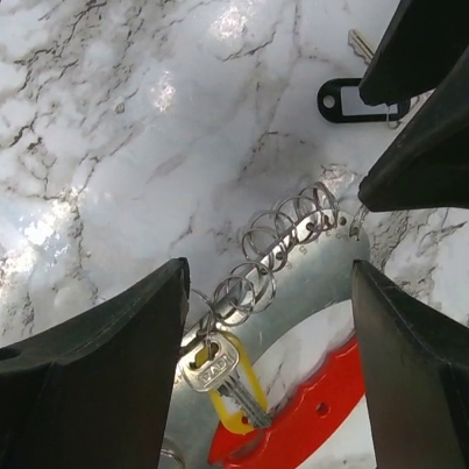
The distance from the gripper fingertips to the red curved tag at pixel (257, 457) is what, in centimeters?
11.2cm

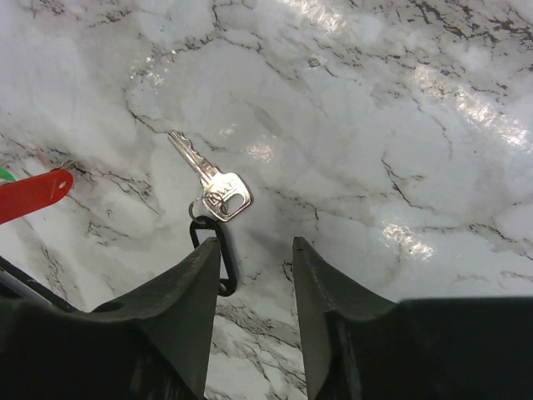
The distance from the gripper fingertips to the silver key at pixel (226, 187) is what, in centimeters?
3.5cm

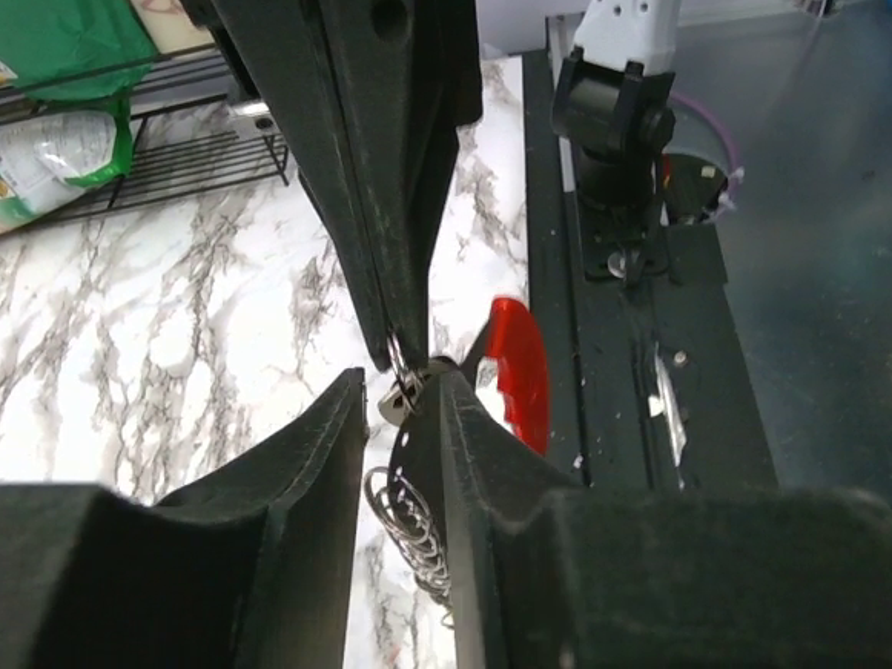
The distance from the gripper fingertips to the red curved tag at pixel (513, 346) is what, in centimeters?
5.7cm

